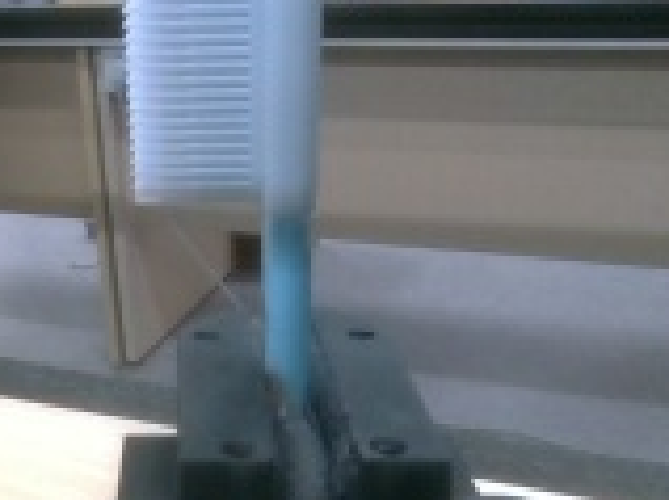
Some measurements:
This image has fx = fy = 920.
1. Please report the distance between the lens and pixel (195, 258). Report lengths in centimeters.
approx. 205 cm
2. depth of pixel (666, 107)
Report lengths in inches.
approx. 58 in
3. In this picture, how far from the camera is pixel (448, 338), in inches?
approx. 82 in
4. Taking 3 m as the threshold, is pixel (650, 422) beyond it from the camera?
no
